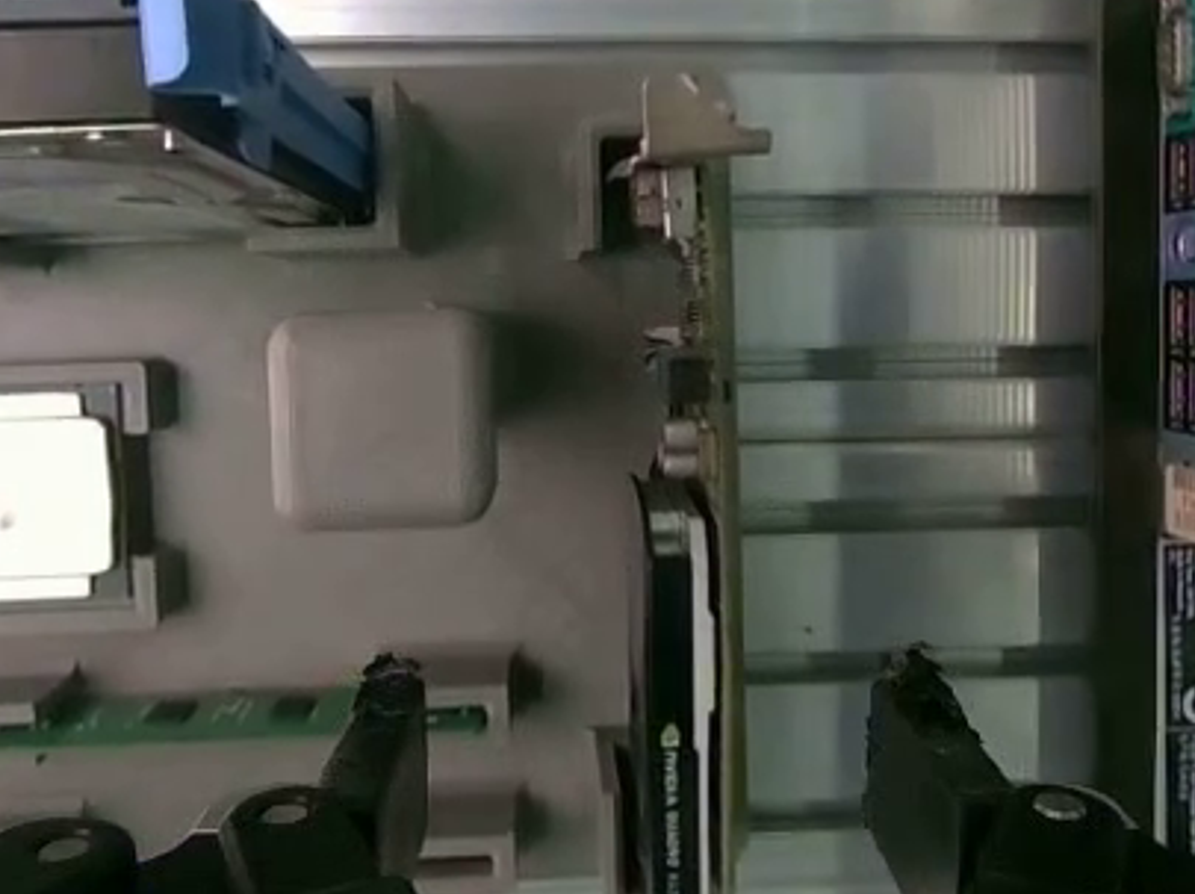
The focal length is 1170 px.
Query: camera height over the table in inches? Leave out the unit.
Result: 11.8
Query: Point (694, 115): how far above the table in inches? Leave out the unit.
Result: 5.0
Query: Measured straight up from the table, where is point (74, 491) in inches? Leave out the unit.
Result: 0.9
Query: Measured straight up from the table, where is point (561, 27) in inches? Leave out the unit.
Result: 0.0
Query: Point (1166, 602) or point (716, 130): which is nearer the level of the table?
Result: point (1166, 602)
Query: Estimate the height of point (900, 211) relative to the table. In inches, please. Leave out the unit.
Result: 0.0
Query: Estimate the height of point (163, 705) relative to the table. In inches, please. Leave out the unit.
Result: 0.6
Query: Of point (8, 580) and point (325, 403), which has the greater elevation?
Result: point (325, 403)
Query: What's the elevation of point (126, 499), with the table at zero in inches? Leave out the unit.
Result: 0.7
